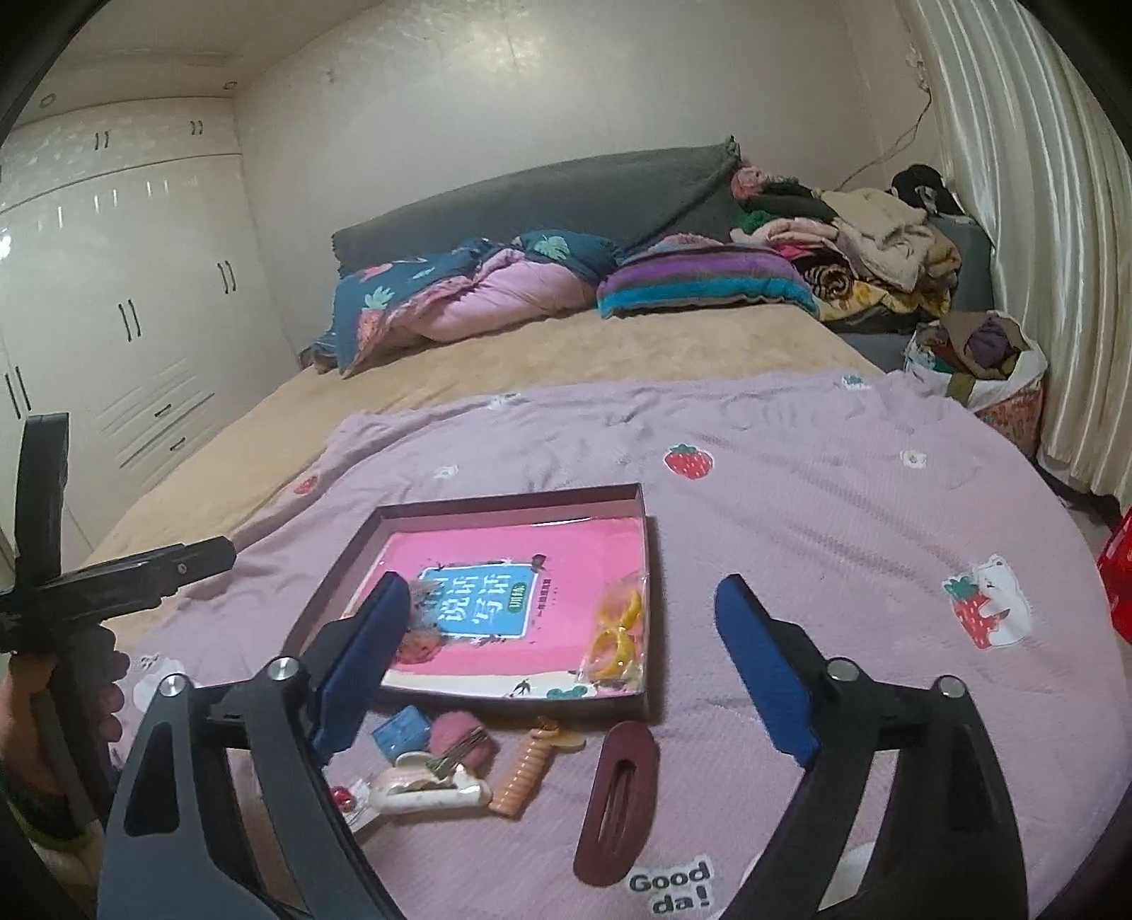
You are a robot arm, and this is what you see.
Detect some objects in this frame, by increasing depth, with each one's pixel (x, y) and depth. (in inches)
maroon hair clip: [616, 827]; 7.0 in
yellow hair clip: [612, 651]; 11.4 in
clothes pile: [871, 260]; 46.1 in

